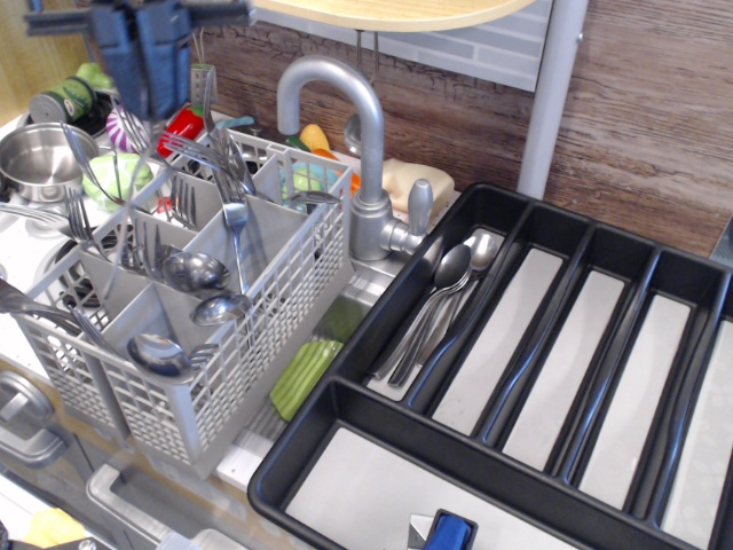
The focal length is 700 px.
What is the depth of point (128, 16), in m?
0.304
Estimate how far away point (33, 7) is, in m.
0.304
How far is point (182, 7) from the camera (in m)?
0.303
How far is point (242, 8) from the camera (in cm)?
30.3
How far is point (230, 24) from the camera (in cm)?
30.6
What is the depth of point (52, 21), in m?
0.305
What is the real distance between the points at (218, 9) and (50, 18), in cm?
7.3
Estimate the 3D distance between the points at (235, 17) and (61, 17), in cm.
7.6
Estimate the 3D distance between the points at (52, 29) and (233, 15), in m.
0.080
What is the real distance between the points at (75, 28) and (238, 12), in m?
0.073
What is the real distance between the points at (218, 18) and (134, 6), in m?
0.038
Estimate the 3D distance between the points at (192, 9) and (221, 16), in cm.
1.3
